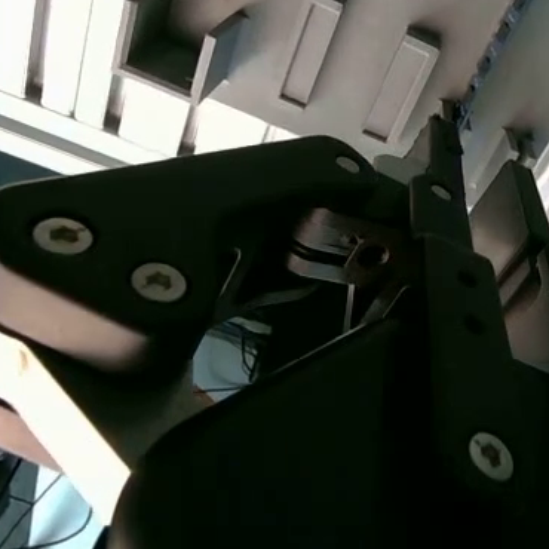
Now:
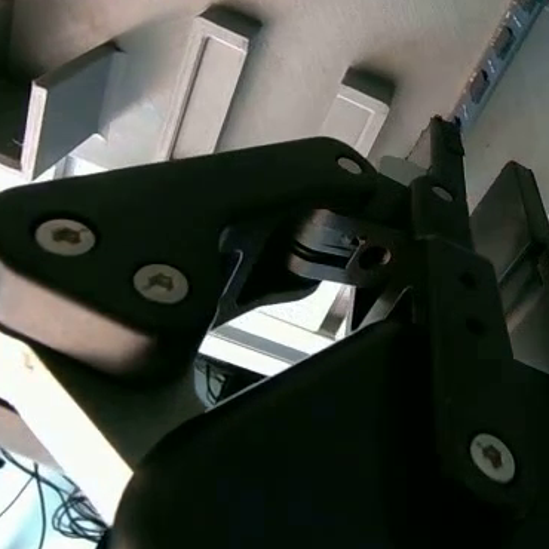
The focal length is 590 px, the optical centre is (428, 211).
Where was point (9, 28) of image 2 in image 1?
[170, 4]
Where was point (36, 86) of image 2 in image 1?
[208, 37]
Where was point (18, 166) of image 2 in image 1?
[189, 95]
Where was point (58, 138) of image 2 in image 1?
[211, 76]
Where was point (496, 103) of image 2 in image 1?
[514, 47]
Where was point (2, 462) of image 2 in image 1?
hidden
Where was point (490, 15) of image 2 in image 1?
out of view
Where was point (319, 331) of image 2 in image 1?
hidden
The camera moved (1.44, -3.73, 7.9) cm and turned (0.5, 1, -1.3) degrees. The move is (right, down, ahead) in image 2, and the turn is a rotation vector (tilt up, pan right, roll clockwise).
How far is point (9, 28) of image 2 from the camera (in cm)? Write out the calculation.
Same point in image 1: (170, 4)
Lens distortion: too large to triangulate
Estimated depth: about 18.9 cm
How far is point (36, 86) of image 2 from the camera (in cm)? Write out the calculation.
Same point in image 1: (208, 37)
Lens distortion: too large to triangulate
Estimated depth: about 15.9 cm
